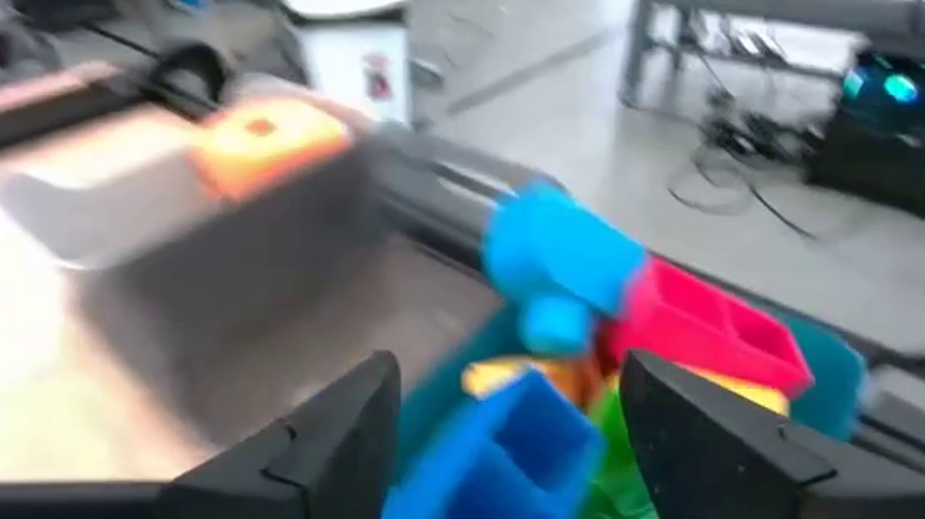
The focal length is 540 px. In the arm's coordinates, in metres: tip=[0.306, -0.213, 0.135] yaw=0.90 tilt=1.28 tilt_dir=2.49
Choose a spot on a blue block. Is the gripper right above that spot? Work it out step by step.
Blue block: at (481, 508)
Spot straight below the gripper: (509, 471)
Offset right in the picture ≈ -0.007 m
Offset up in the picture ≈ -0.006 m
Picture right, in the arm's axes = (cos(yaw), sin(yaw)) = (cos(0.90), sin(0.90)) = (0.622, 0.783)
Picture up, in the arm's axes = (-sin(yaw), cos(yaw)) = (-0.783, 0.622)
Move = offset right × picture right + offset up × picture up = -0.007 × (0.622, 0.783) + (-0.006) × (-0.783, 0.622) = (0.000, -0.009) m
New position = tip + move = (0.306, -0.213) + (0.000, -0.009) = (0.306, -0.222) m
Length of the move = √(0.000² + (-0.009)²) = 0.009 m
Lined up (within 0.02 m)? 0.009 < 0.02, so yes
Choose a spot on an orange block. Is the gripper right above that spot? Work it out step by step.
Orange block: at (271, 136)
Spot straight below the gripper: (509, 471)
Offset right in the picture ≈ -0.123 m
Offset up in the picture ≈ 0.227 m
Picture right, in the arm's axes = (cos(yaw), sin(yaw)) = (cos(0.90), sin(0.90)) = (0.622, 0.783)
Picture up, in the arm's axes = (-sin(yaw), cos(yaw)) = (-0.783, 0.622)
Move = offset right × picture right + offset up × picture up = -0.123 × (0.622, 0.783) + 0.227 × (-0.783, 0.622) = (-0.254, 0.045) m
New position = tip + move = (0.306, -0.213) + (-0.254, 0.045) = (0.052, -0.168) m
Length of the move = √((-0.254)² + 0.045²) = 0.258 m
Lined up (within 0.02 m)? 0.258 ≥ 0.02, so no
